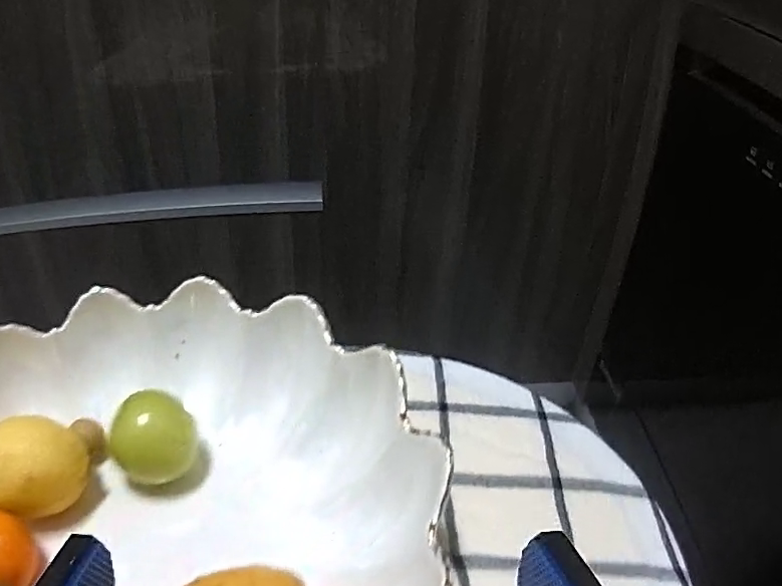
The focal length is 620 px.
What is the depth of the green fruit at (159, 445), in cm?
31.7
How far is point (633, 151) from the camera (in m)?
0.668
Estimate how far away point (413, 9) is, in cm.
56.7
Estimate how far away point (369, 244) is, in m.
0.767
